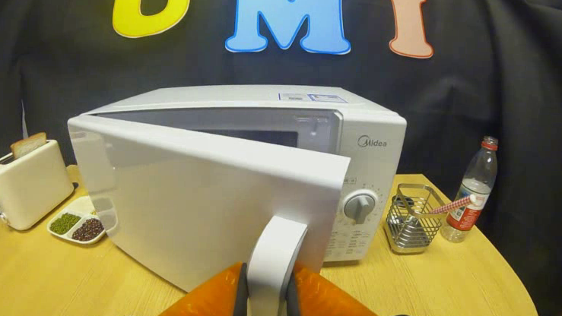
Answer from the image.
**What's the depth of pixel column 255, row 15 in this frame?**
Pixel column 255, row 15 appears at a camera distance of 57.9 centimeters.

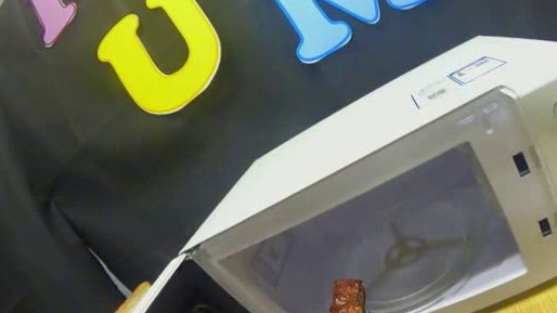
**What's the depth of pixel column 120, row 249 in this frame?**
Pixel column 120, row 249 appears at a camera distance of 90.0 centimeters.

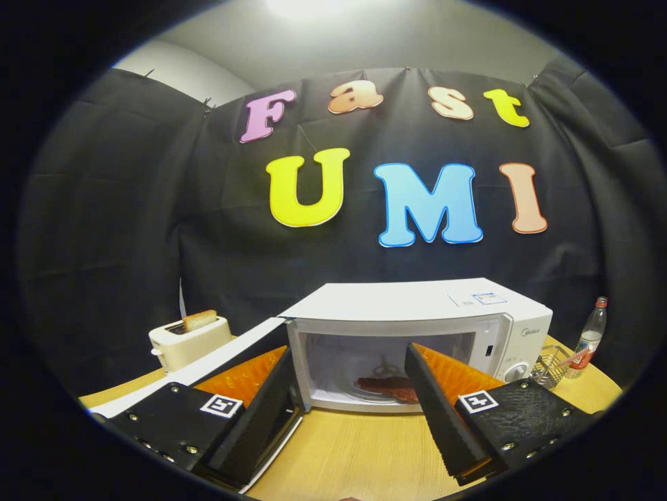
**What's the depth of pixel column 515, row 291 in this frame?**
Pixel column 515, row 291 appears at a camera distance of 54.8 centimeters.

